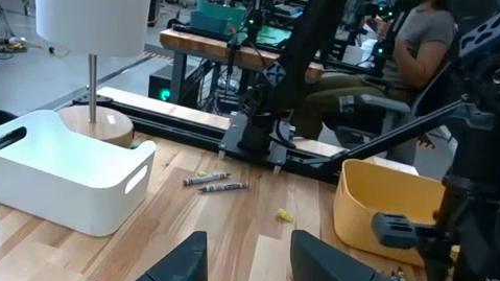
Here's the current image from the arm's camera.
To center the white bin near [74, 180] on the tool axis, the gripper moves 6.8 in to the left and 2.4 in down.
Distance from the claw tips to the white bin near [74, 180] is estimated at 12.5 in.
